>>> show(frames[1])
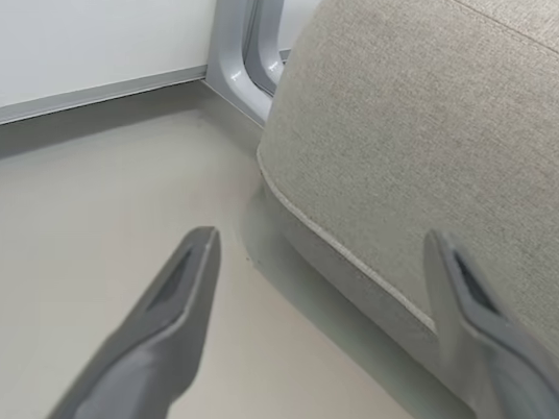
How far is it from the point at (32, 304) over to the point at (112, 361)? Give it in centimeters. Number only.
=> 42.9
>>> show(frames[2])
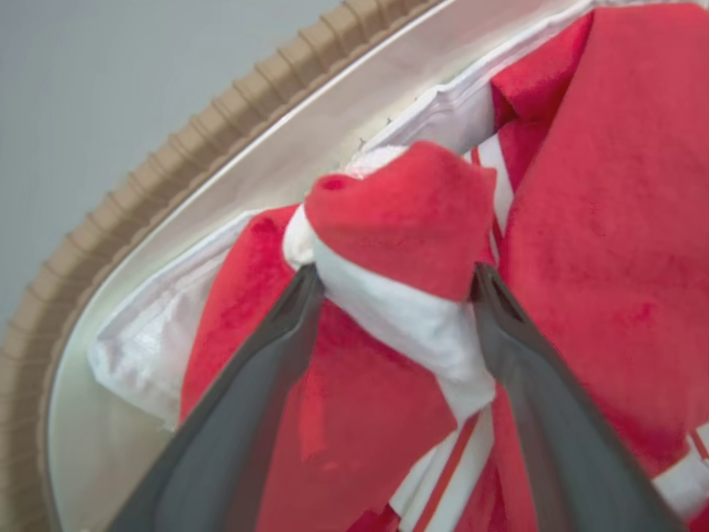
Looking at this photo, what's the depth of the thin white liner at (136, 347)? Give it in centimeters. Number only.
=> 10.5
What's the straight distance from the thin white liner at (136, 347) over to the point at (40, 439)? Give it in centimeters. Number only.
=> 2.8
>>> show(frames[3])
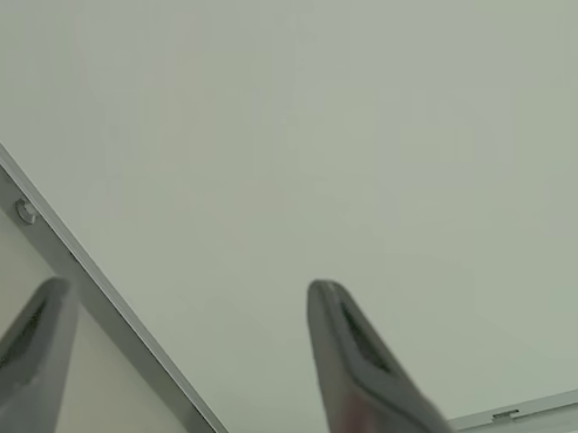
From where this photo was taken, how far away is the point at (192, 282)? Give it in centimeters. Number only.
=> 75.6
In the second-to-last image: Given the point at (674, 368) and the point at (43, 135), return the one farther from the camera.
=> point at (43, 135)
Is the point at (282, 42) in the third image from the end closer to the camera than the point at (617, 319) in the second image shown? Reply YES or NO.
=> NO
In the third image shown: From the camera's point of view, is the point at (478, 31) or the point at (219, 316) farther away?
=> point at (219, 316)
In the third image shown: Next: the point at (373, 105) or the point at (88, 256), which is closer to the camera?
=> point at (373, 105)
